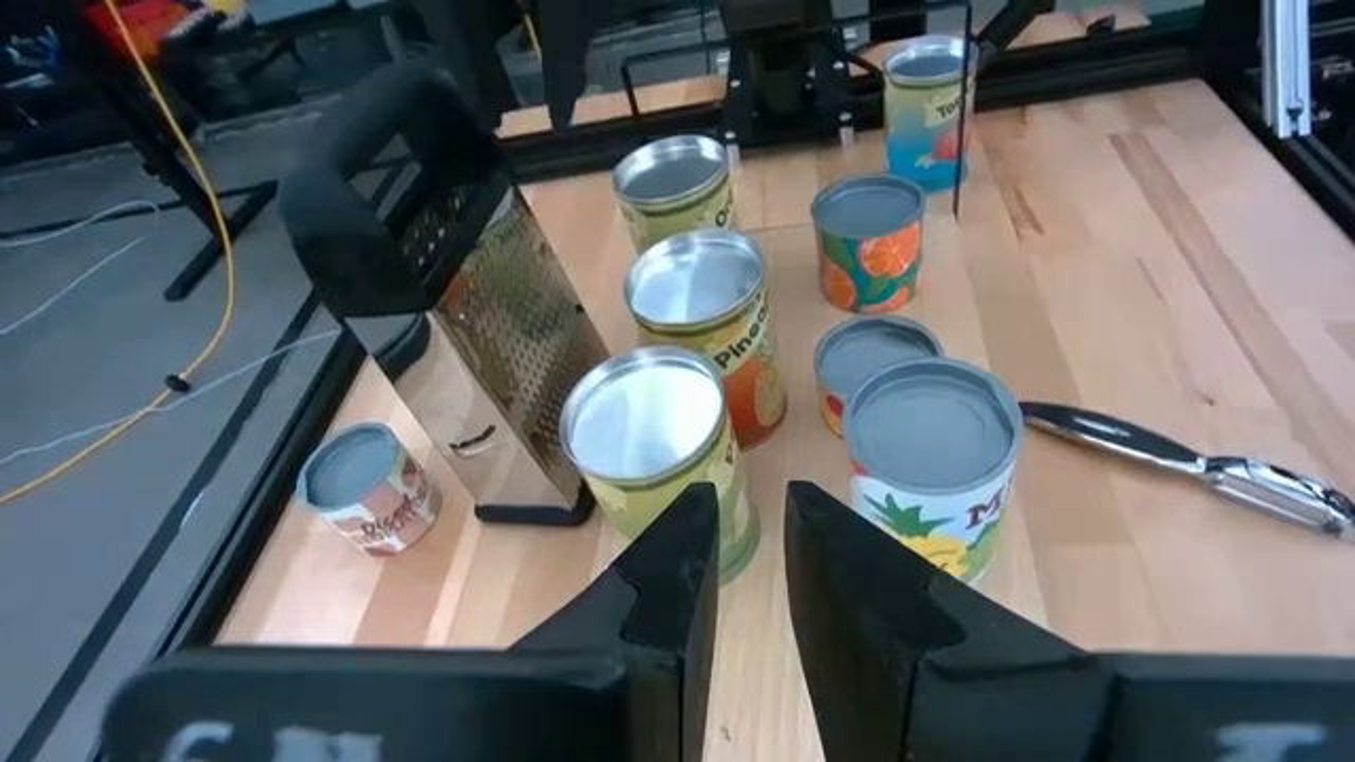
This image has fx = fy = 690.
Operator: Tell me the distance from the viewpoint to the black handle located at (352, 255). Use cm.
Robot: Approximately 29 cm.
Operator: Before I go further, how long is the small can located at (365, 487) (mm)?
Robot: Maybe 86 mm.
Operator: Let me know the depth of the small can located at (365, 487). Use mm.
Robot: Looks like 409 mm.
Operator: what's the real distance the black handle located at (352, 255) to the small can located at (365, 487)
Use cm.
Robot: It's about 18 cm.
